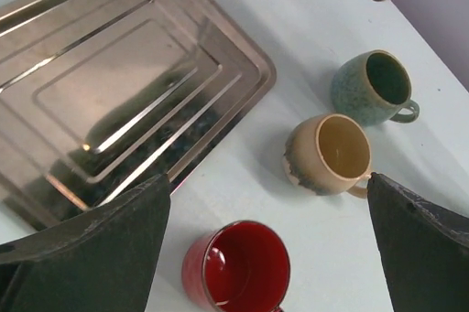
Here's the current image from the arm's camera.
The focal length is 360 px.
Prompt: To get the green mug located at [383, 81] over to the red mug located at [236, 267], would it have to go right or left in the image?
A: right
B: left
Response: B

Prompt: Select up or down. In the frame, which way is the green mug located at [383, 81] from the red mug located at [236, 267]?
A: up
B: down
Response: A

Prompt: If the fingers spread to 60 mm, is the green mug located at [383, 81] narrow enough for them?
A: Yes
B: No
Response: B

